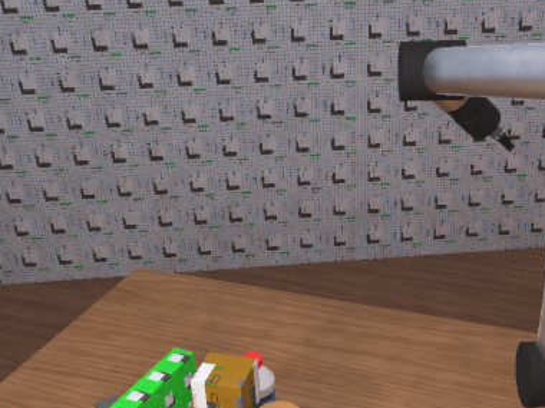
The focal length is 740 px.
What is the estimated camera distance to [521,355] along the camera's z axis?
997 millimetres

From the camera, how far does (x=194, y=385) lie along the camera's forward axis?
0.99 m

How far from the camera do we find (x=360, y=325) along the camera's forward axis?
1.43m

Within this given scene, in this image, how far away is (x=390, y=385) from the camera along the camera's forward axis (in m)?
1.25
